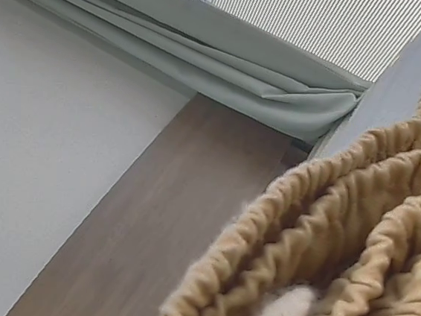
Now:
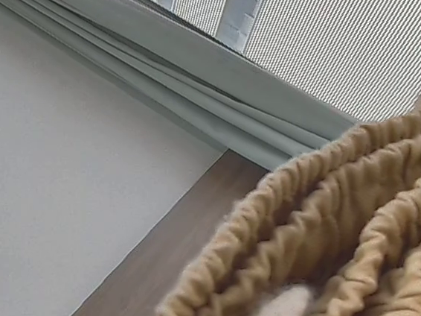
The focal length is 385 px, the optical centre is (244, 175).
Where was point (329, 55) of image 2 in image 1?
[293, 0]
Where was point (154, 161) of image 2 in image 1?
[124, 110]
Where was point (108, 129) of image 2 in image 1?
[78, 81]
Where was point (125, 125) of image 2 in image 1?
[94, 77]
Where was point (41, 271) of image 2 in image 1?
[19, 220]
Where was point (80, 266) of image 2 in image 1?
[57, 213]
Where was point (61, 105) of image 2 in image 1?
[30, 60]
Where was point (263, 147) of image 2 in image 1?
[233, 89]
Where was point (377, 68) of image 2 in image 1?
[339, 12]
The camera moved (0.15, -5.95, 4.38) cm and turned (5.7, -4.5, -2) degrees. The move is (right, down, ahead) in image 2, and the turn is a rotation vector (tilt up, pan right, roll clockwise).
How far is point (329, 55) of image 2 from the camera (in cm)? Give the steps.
Match in image 1: (293, 0)
Lens distortion: too large to triangulate
Estimated depth ≈ 110.9 cm
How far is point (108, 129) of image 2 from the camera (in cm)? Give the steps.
Match in image 1: (78, 81)
Lens distortion: too large to triangulate
Estimated depth ≈ 135.0 cm
